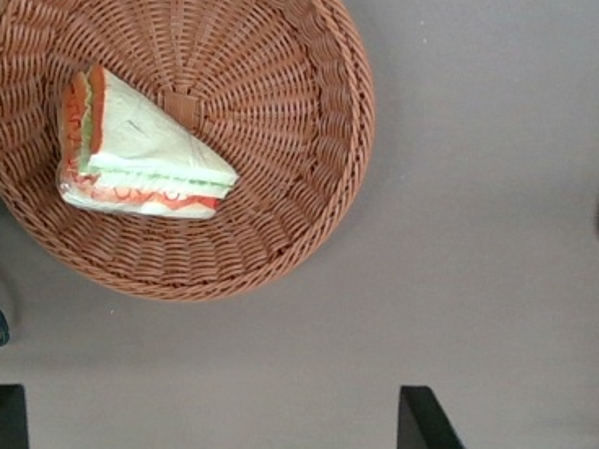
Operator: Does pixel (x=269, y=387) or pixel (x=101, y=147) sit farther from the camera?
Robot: Pixel (x=269, y=387).
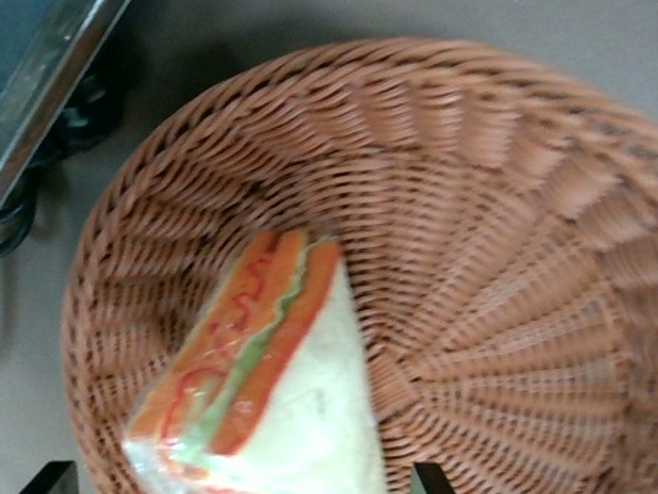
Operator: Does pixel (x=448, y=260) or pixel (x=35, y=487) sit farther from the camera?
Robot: Pixel (x=448, y=260).
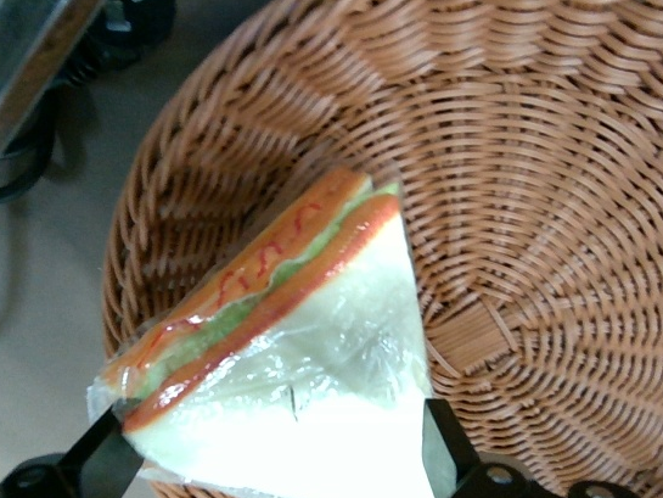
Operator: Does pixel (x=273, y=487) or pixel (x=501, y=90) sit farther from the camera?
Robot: Pixel (x=501, y=90).
